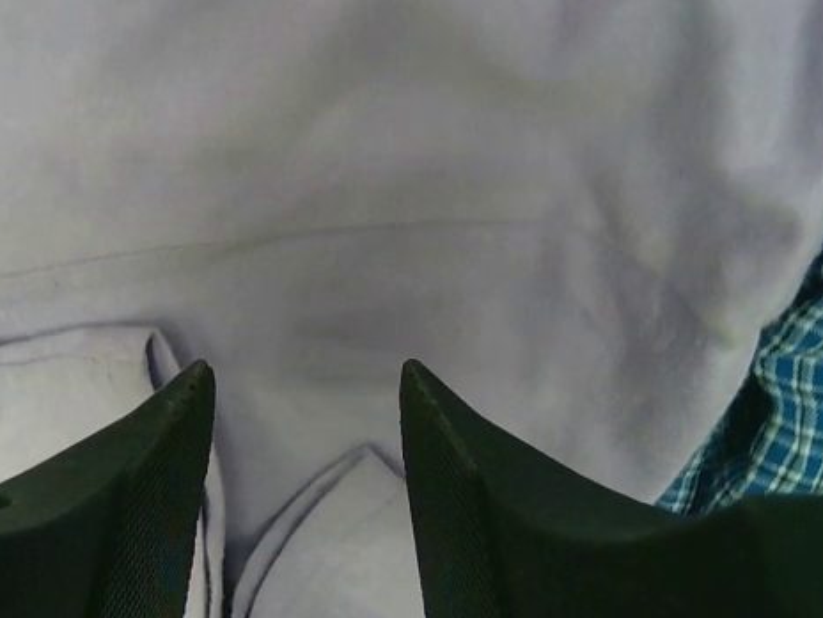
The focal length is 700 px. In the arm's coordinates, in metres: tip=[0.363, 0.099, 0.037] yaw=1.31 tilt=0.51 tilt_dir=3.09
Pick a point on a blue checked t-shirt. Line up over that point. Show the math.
Blue checked t-shirt: pixel (797, 434)
Where the gripper would land: (317, 326)
Offset right in the picture ≈ 0.099 m
Offset up in the picture ≈ -0.005 m
Picture right, in the arm's axes = (cos(yaw), sin(yaw)) = (cos(1.31), sin(1.31)) = (0.258, 0.966)
Picture up, in the arm's axes = (-sin(yaw), cos(yaw)) = (-0.966, 0.258)
Move = offset right × picture right + offset up × picture up = 0.099 × (0.258, 0.966) + (-0.005) × (-0.966, 0.258) = (0.030, 0.094) m
New position = tip + move = (0.363, 0.099) + (0.030, 0.094) = (0.393, 0.193) m
Length of the move = √(0.030² + 0.094²) = 0.099 m
Lined up to begin with (within 0.02 m)? 0.099 ≥ 0.02, so no
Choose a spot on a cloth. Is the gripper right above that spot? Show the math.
Cloth: pixel (517, 119)
Where the gripper would land: (317, 326)
Offset right in the picture ≈ 0.042 m
Offset up in the picture ≈ 0.052 m
Picture right, in the arm's axes = (cos(yaw), sin(yaw)) = (cos(1.31), sin(1.31)) = (0.258, 0.966)
Picture up, in the arm's axes = (-sin(yaw), cos(yaw)) = (-0.966, 0.258)
Move = offset right × picture right + offset up × picture up = 0.042 × (0.258, 0.966) + 0.052 × (-0.966, 0.258) = (-0.039, 0.054) m
New position = tip + move = (0.363, 0.099) + (-0.039, 0.054) = (0.324, 0.153) m
Length of the move = √((-0.039)² + 0.054²) = 0.067 m
Lined up (within 0.02 m)? 0.067 ≥ 0.02, so no
